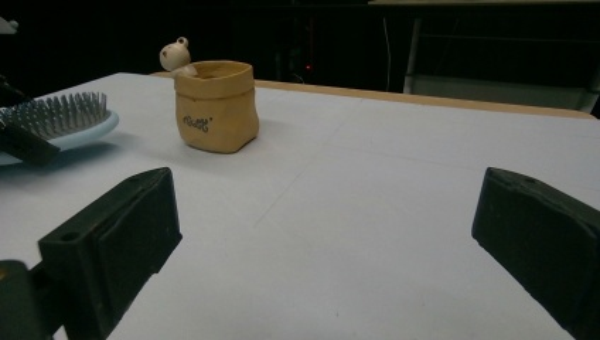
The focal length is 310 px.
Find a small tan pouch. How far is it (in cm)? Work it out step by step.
Location: (215, 106)
Endpoints: (175, 109), (255, 105)
Apparent span = √((255 - 175)² + (109 - 105)²) = 80 px
True span ≈ 7.8 cm
Distance = focal length · true span / apparent span = 310 · 7.8 / 80 = 30.2 cm
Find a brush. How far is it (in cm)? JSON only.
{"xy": [51, 123], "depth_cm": 30.8}
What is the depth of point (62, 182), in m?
0.278
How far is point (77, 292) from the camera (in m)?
0.058
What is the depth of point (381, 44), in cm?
162.0
